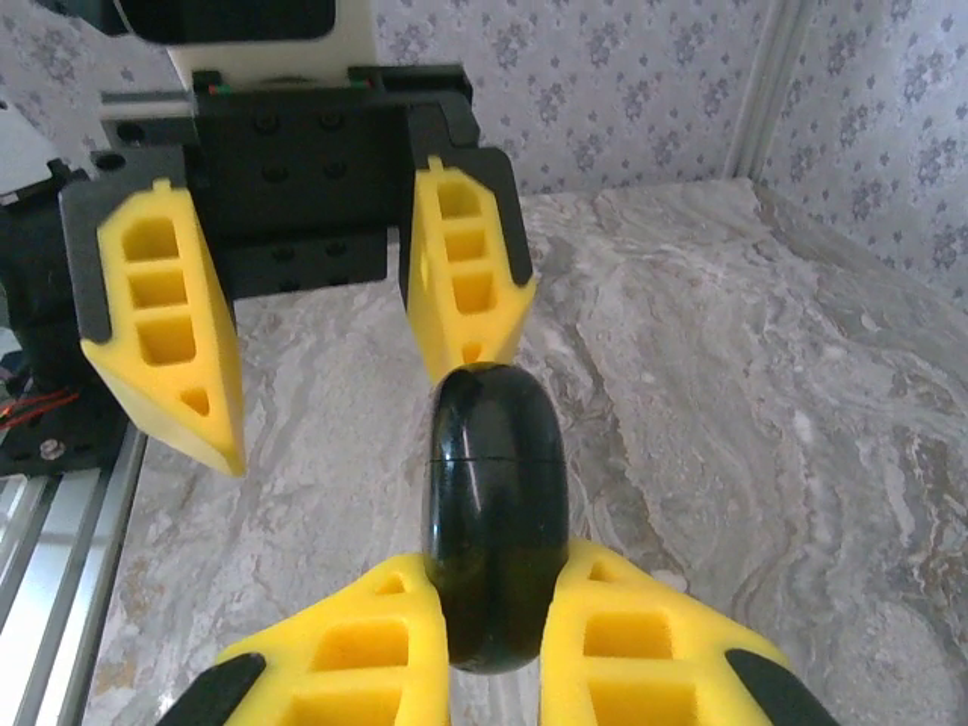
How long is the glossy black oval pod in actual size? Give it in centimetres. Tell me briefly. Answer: I'd put the glossy black oval pod at 4.4 cm.
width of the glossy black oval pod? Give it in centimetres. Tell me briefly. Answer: I'd put it at 2.0 cm.
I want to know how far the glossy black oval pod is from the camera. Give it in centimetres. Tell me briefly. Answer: Roughly 8.0 cm.
